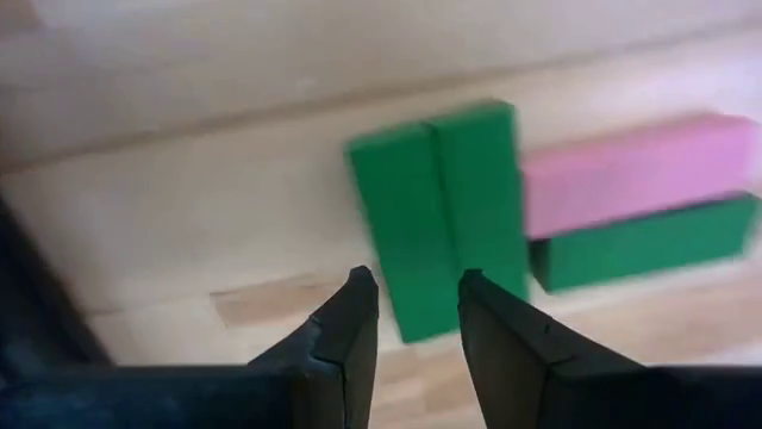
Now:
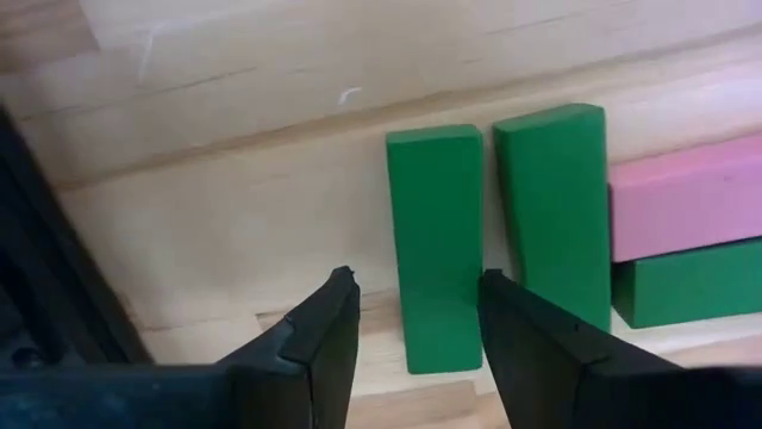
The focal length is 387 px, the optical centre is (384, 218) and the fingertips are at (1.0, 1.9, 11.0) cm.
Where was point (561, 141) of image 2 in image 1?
[485, 137]
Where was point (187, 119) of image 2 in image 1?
[140, 103]
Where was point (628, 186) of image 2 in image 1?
[537, 173]
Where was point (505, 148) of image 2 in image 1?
[439, 143]
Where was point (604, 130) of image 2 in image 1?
[515, 125]
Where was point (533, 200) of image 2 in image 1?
[463, 186]
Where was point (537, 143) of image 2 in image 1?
[465, 139]
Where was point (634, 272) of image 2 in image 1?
[549, 246]
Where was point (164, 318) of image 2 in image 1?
[112, 302]
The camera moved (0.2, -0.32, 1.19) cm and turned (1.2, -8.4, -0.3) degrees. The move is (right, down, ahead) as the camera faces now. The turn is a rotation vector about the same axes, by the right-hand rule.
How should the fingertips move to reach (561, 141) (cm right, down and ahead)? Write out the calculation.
Match in image 1: (485, 137)
Lens distortion: small
Without the rotation = (485, 137) rotated by (-1.2, 8.4, 0.3) degrees = (548, 142)
Parallax in x = 548 - 561 = -13 px
Pixels from centre = 548 - 384 = 164 px
Depth = (focal length × move right - pixels from centre × move ahead) / parallax = (387 × 0.2 - 164 × 1.19) / (-13) = (77.4 - 195.16) / (-13) = -117.76 / (-13) = 9.1 cm
Right of the camera = (x - centre x) × depth / focal length = (561 - 384) × 9.1 / 387 = 4.2 cm
Down from the camera = (y - centre y) × depth / focal length = (141 - 218) × 9.1 / 387 = -1.8 cm
Offset = (right, down, depth) - fingertips = (4.2, -1.8, 9.1) - (1.0, 1.9, 11.0) = (3.2, -3.7, -1.9) cm
Between the fingers? no
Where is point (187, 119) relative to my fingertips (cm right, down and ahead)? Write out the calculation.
Match in image 1: (140, 103)
Lens distortion: small
Without the rotation = (140, 103) rotated by (-1.2, 8.4, 0.3) degrees = (215, 119)
Parallax in x = 215 - 187 = 28 px
Pixels from centre = 215 - 384 = -169 px
Depth = (focal length × move right - pixels from centre × move ahead) / parallax = (387 × 0.2 - (-169) × 1.19) / 28 = (77.4 - (-201.11)) / 28 = 278.51 / 28 = 9.9 cm
Right of the camera = (x - centre x) × depth / focal length = (187 - 384) × 9.9 / 387 = -5.0 cm
Down from the camera = (y - centre y) × depth / focal length = (119 - 218) × 9.9 / 387 = -2.5 cm
Offset = (right, down, depth) - fingertips = (-5.0, -2.5, 9.9) - (1.0, 1.9, 11.0) = (-6.0, -4.4, -1.1) cm
Between the fingers? no
